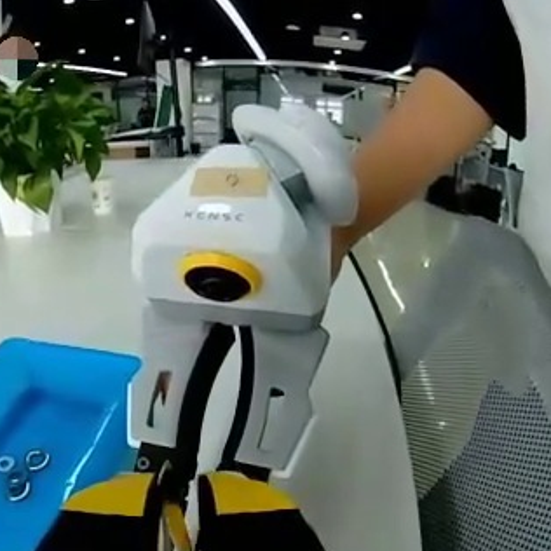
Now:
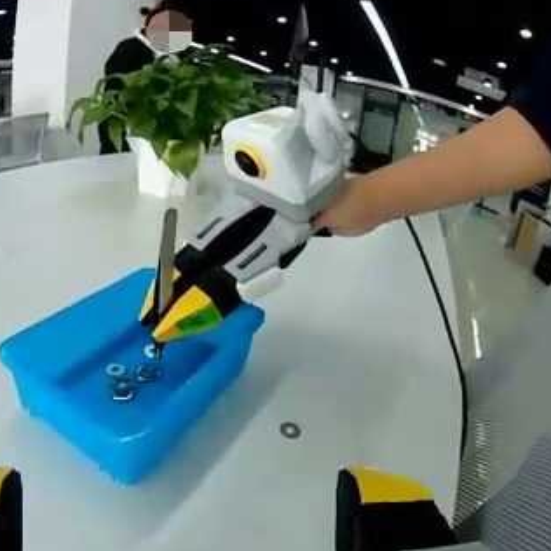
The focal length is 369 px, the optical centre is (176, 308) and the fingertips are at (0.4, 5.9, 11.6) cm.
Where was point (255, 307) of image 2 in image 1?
[133, 357]
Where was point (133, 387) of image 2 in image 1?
[27, 481]
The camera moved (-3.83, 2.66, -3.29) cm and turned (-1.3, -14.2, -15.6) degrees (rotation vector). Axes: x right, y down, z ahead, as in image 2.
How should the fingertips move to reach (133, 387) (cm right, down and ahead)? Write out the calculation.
Match in image 1: (27, 481)
Lens distortion: too large to triangulate
Estimated depth ~ 26.7 cm
Right of the camera ~ -3.2 cm
Down from the camera ~ 5.9 cm
Offset = (right, down, depth) - fingertips = (-3.2, 5.9, 26.7) - (0.4, 5.9, 11.6) = (-3.6, 0.0, 15.1) cm
Between the fingers? no
